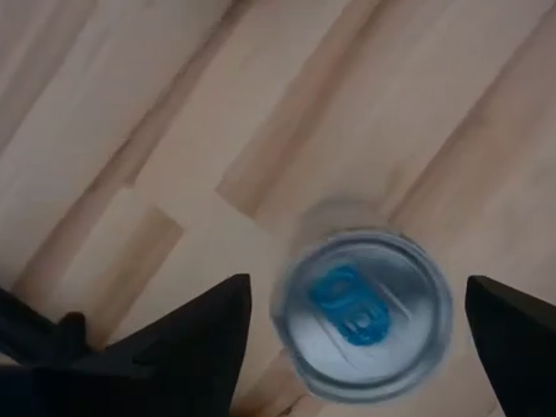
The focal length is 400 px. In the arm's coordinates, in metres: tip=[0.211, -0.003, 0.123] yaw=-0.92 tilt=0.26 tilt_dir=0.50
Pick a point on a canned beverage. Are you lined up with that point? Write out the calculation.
Canned beverage: pixel (362, 302)
Where the gripper would land: (366, 294)
Gap right in the picture ≈ -0.002 m
Gap up in the picture ≈ -0.002 m
Picture right, in the arm's axes = (cos(yaw), sin(yaw)) = (cos(-0.92), sin(-0.92)) = (0.606, -0.796)
Picture up, in the arm's axes = (-sin(yaw), cos(yaw)) = (0.796, 0.606)
Move = gap right × picture right + gap up × picture up = -0.002 × (0.606, -0.796) + (-0.002) × (0.796, 0.606) = (-0.003, 0.000) m
Goal = tip + move = (0.211, -0.003) + (-0.003, 0.000) = (0.208, -0.003) m
Distance to move = √((-0.003)² + 0.000²) = 0.003 m
Lined up (within 0.02 m)? 0.003 < 0.02, so yes
